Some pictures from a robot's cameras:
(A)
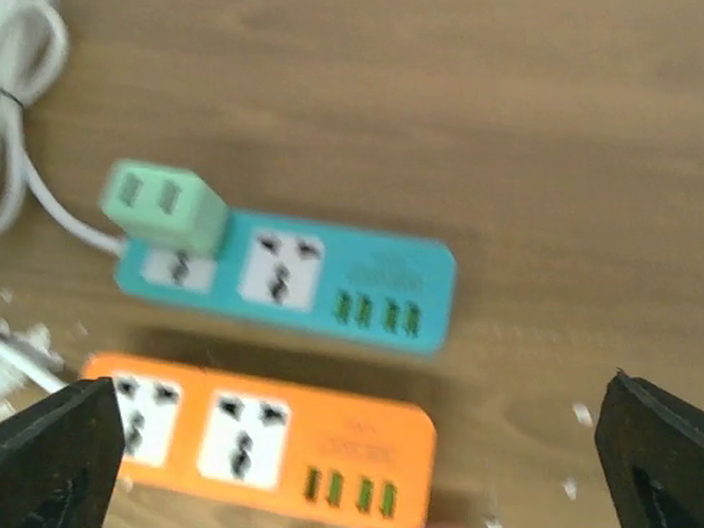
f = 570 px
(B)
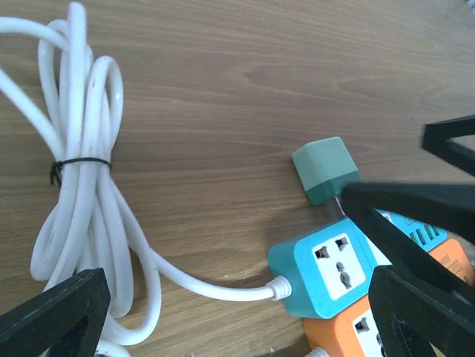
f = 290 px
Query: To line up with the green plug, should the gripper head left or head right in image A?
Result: left
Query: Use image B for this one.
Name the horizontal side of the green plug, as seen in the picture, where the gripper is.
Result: left
